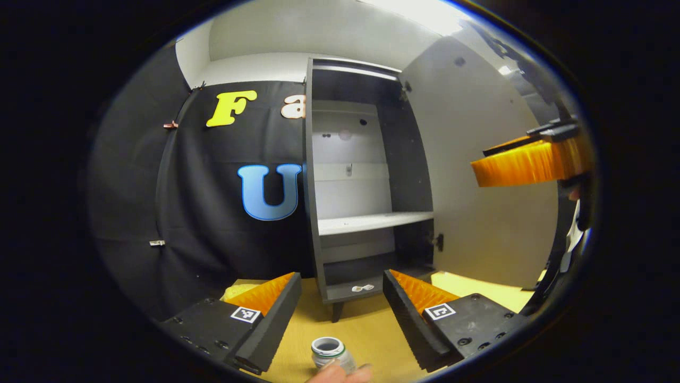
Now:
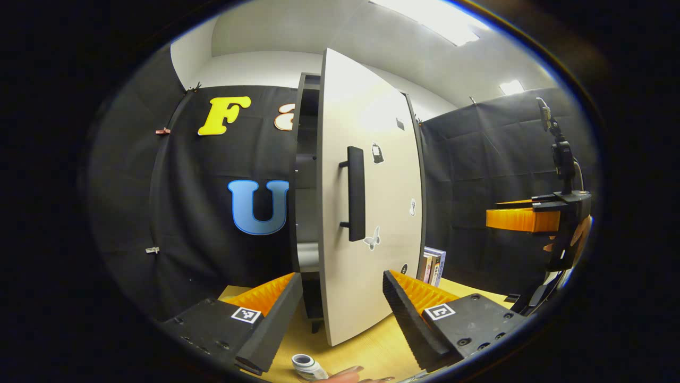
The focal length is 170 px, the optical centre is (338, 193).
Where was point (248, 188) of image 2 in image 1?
[258, 173]
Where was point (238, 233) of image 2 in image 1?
[249, 221]
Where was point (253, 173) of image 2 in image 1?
[263, 159]
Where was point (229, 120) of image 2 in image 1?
[237, 111]
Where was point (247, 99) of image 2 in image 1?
[253, 92]
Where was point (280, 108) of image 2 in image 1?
[286, 99]
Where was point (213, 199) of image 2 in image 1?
[222, 186]
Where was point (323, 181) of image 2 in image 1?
moved
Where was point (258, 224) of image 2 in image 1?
[269, 209]
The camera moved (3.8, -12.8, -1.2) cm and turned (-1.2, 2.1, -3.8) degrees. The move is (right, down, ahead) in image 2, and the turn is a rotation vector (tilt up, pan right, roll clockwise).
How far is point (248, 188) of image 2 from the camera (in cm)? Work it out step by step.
In image 1: (258, 173)
Lens distortion: too large to triangulate
Estimated depth ~ 78.0 cm
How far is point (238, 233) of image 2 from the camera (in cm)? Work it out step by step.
In image 1: (249, 221)
Lens distortion: too large to triangulate
Estimated depth ~ 73.2 cm
